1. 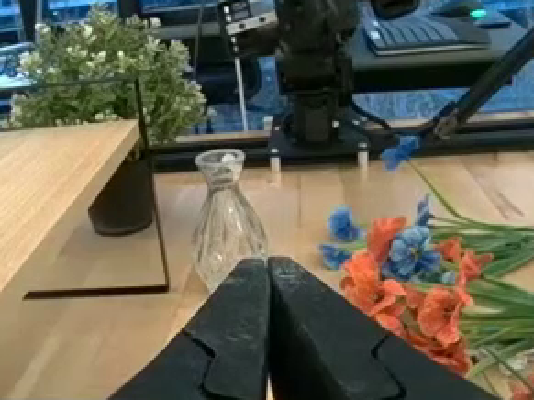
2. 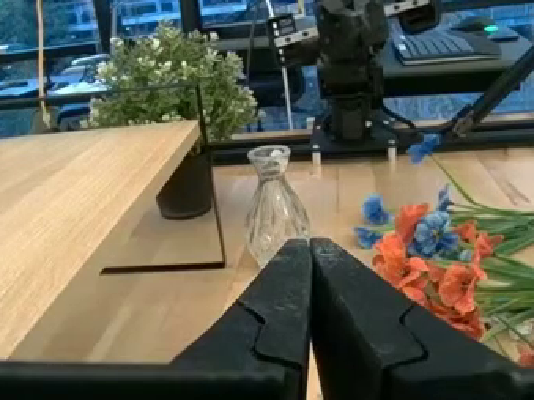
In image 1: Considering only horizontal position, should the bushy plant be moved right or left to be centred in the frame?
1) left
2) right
2)
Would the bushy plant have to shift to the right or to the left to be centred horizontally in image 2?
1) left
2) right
2)
